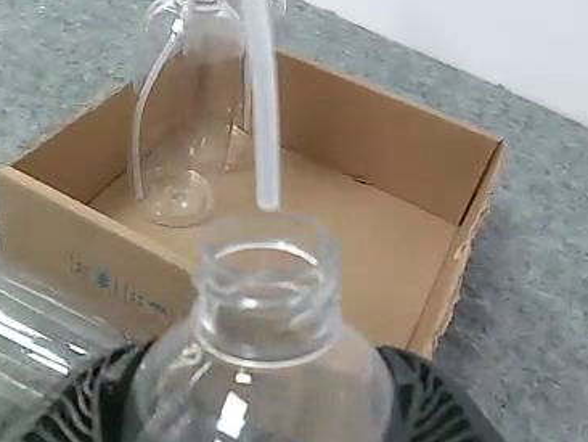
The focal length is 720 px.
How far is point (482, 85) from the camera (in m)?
0.492
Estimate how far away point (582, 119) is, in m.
0.476
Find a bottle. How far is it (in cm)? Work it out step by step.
Location: (259, 413)
Edge pixels: (126, 405), (392, 405)
Size in pixels = 392 − 126 = 266 px
True size ≈ 4.1 cm
Depth = focal length × true size ÷ size in pixels = 720 × 4.1 ÷ 266 = 11.1 cm
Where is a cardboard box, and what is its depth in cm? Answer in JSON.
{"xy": [399, 175], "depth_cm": 37.5}
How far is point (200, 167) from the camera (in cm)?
36.1
